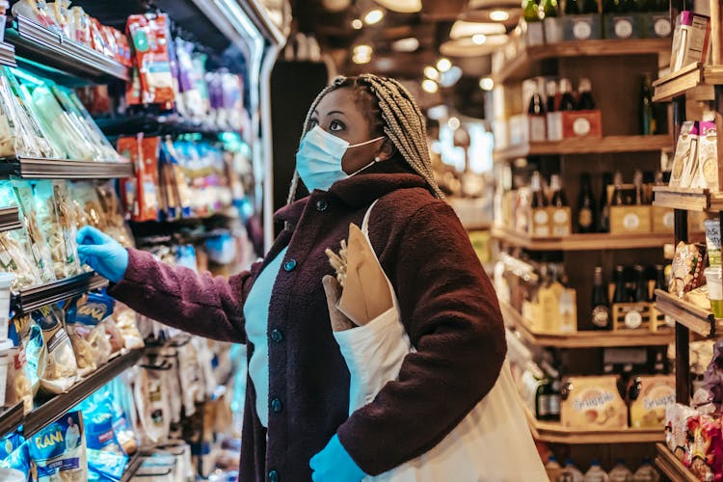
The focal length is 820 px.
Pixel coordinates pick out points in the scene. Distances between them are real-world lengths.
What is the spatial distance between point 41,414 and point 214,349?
2143 millimetres

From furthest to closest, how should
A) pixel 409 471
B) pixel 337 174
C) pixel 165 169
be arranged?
pixel 165 169
pixel 337 174
pixel 409 471

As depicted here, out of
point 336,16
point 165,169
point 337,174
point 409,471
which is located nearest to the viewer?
point 409,471

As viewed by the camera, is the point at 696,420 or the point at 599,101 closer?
the point at 696,420

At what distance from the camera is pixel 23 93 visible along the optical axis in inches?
87.8

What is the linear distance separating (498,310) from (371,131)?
0.63m

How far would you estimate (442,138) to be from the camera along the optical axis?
39.6 ft

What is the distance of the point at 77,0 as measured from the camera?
276 cm

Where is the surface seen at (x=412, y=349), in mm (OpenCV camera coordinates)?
(117, 251, 1885)

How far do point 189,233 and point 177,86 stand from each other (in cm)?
70

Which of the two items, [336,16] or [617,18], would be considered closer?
[617,18]

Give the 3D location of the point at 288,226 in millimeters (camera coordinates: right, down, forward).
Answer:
(-208, -43, 2330)

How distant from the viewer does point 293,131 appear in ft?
15.8

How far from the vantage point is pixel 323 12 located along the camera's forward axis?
7223 millimetres

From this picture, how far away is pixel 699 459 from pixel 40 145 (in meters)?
2.14

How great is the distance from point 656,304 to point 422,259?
4.71ft

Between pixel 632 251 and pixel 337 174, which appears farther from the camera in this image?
pixel 632 251

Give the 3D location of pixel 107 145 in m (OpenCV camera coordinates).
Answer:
(-0.86, -0.33, 2.77)

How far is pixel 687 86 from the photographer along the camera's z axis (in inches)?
101

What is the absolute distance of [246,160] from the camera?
4934mm

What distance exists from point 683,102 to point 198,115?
6.60 feet

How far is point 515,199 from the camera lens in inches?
194

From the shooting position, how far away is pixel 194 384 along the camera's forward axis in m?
3.53
